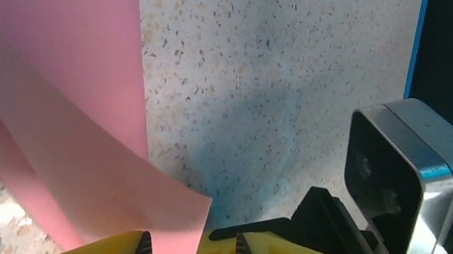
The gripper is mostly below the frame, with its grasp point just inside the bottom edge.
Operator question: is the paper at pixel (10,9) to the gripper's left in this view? yep
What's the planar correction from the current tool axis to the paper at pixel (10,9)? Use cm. 4.9 cm to the left and 5.2 cm up
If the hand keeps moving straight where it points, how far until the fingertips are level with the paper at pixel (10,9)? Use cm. 3.1 cm
